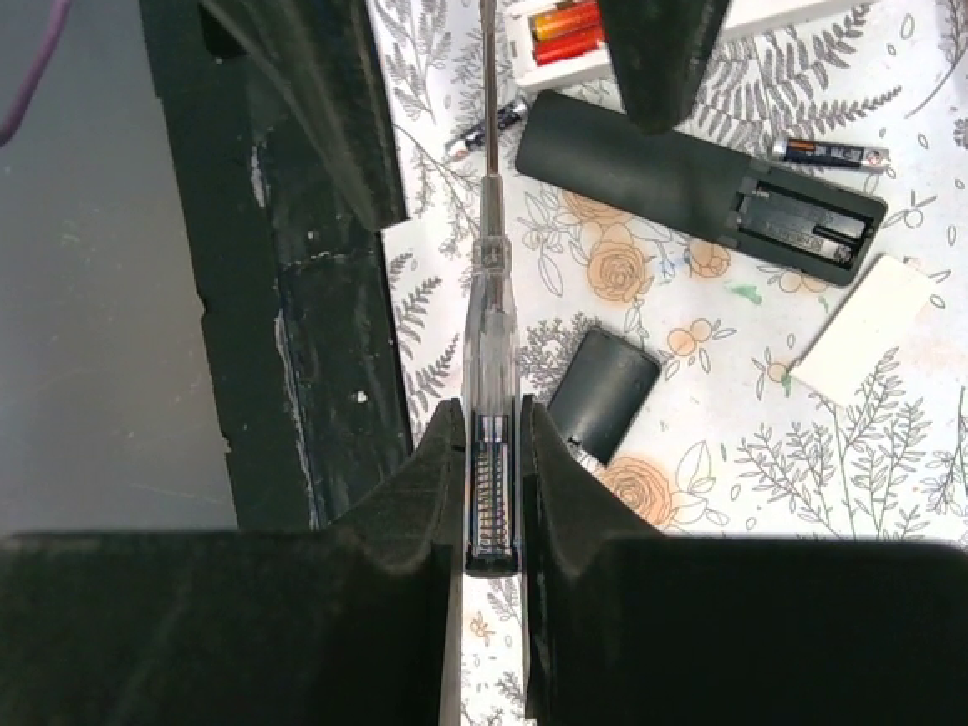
Q1. Which side of the dark battery near (831, 149) needs a block so the batteries can't slide sideways into it, left or right, from the camera's view?
a: right b: left
A1. b

Q2. If the camera pans right, does the black remote leave the frame earlier or later than whatever is at the centre right now?
a: earlier b: later
A2. b

Q3. Suppose someone mistakenly exchanged the positions of the dark battery near (831, 149) and the batteries. Would the dark battery near (831, 149) end up on the right or left of the batteries from this camera's view?
a: left b: right
A3. a

Q4. If the photo is cropped starting at the lower edge, would the batteries be removed before the dark battery near (831, 149)?
a: yes b: no
A4. b

Q5. If the image is covered over from the top downward, is the batteries hidden before the dark battery near (831, 149)?
a: yes b: no
A5. a

